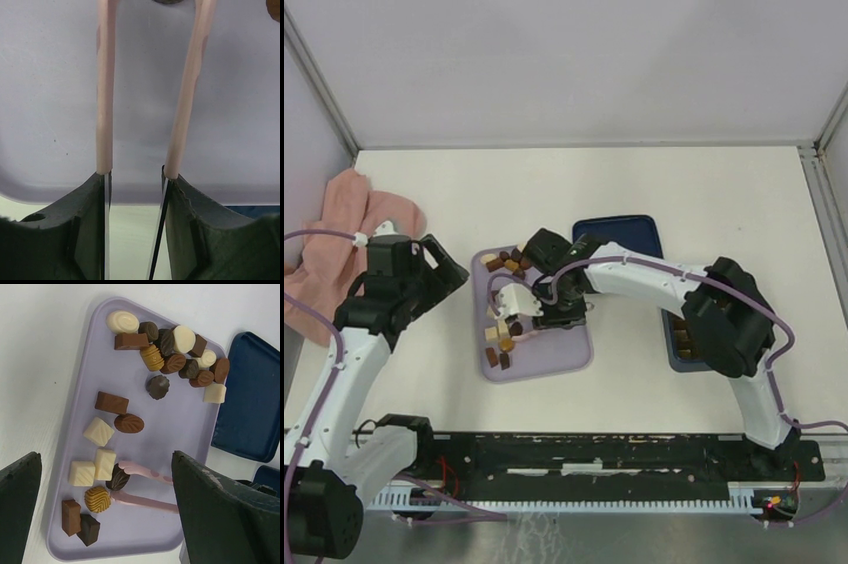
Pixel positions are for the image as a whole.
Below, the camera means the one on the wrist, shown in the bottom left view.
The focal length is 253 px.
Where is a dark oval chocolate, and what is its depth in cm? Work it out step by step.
Location: (118, 479)
Endpoints: (112, 490), (123, 469)
Span in pixels = sqrt((123 - 112)**2 + (490 - 469)**2) = 24 px
Real span ~ 2.8 cm
Distance = focal length * real span / span in pixels = 253 * 2.8 / 24 = 29.5 cm
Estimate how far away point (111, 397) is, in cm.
28.2
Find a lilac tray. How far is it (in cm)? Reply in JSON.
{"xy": [184, 436], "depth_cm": 36.0}
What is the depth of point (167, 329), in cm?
30.8
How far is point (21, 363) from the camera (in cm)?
24.7
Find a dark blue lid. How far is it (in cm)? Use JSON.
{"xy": [254, 400], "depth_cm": 42.4}
